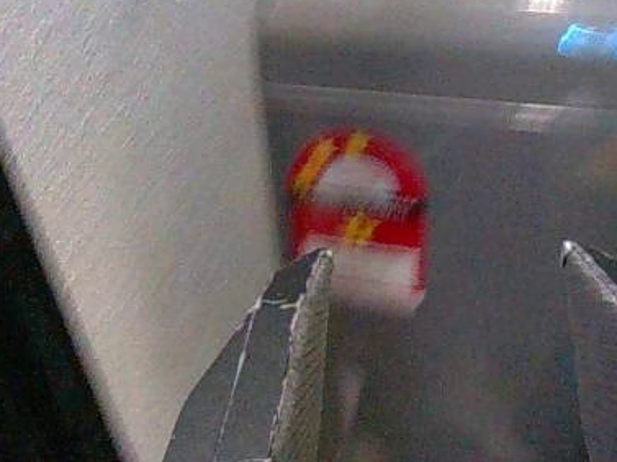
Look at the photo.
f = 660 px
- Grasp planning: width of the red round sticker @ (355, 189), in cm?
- 7.9 cm
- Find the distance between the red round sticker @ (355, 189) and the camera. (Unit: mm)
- 363 mm
